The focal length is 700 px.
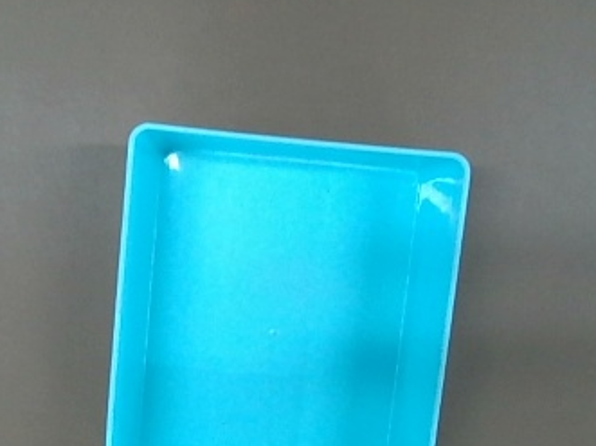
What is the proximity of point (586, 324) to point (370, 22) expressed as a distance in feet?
1.059

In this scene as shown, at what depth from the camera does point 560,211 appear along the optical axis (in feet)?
2.028

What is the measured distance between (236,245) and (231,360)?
0.331 ft

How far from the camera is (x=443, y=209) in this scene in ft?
1.795

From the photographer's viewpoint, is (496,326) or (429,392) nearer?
(429,392)

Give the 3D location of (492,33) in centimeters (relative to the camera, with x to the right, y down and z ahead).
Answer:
(16.2, -15.8, 60.8)

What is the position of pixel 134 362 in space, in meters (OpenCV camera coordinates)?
(-0.131, 0.112, 0.546)

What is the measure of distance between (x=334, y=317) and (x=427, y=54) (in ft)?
0.775

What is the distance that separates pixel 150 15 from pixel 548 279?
1.340 feet

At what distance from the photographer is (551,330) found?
2.039 ft

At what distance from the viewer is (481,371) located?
2.028 ft

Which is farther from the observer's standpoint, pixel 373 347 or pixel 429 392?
pixel 373 347

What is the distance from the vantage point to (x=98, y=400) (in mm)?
593

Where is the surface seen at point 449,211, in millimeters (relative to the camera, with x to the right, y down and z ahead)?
(113, -8, 533)

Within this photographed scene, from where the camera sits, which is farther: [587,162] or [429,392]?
[587,162]

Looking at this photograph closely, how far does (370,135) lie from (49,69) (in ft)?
0.901

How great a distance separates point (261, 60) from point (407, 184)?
0.162 m

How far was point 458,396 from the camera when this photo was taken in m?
0.617

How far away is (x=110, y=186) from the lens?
58.8 cm

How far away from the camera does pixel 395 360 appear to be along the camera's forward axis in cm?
61.2

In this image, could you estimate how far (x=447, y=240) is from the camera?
0.529 meters
